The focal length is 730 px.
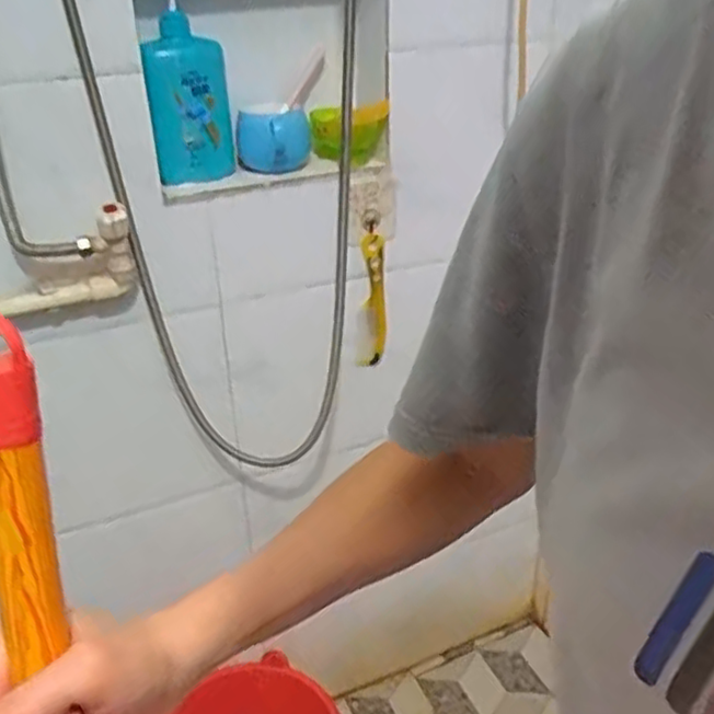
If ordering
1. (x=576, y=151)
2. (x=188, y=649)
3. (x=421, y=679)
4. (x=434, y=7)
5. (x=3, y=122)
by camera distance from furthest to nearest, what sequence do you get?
(x=421, y=679) → (x=434, y=7) → (x=3, y=122) → (x=188, y=649) → (x=576, y=151)

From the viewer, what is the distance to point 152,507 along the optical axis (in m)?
1.056

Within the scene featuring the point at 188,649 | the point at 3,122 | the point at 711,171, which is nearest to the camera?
the point at 711,171

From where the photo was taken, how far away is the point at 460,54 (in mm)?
921

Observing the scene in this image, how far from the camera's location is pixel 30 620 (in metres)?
0.297

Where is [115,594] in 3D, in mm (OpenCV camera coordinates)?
(-344, 338, 1042)

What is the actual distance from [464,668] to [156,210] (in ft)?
3.699

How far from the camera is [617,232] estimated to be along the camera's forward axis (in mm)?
242

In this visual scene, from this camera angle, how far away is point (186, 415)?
103.8 centimetres

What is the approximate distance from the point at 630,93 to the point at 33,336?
789 mm

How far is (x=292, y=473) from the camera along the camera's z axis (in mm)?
1152

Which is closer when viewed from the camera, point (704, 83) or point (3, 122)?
point (704, 83)

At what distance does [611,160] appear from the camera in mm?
246

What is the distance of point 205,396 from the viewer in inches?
40.33

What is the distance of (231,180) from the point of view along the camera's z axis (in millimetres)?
940

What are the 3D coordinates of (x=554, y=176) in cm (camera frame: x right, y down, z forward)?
(7.3, -6.6, 27.0)

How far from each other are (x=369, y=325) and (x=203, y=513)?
37.3 cm

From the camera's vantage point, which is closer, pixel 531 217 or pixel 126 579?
pixel 531 217

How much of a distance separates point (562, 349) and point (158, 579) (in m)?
0.937

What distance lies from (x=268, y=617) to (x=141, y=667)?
80 mm

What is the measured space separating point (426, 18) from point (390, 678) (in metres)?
1.216

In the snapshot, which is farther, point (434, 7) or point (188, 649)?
point (434, 7)

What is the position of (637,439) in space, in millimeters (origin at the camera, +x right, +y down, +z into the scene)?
(86, 25, 224)
